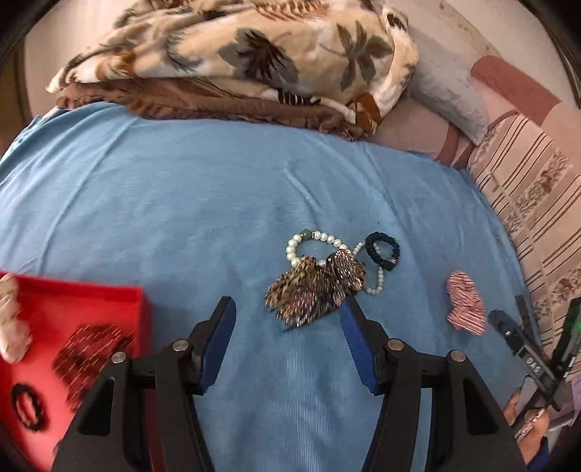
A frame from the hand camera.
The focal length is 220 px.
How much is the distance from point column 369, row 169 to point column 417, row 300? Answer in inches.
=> My estimate is 9.6 in.
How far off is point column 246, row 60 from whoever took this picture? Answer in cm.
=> Point column 246, row 60 sits about 27.2 cm away.
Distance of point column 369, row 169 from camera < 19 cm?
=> No.
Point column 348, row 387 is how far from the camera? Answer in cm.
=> Maybe 16.5 cm.
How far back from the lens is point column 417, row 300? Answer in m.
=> It's 0.234 m away.
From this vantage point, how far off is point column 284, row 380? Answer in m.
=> Approximately 0.159 m.
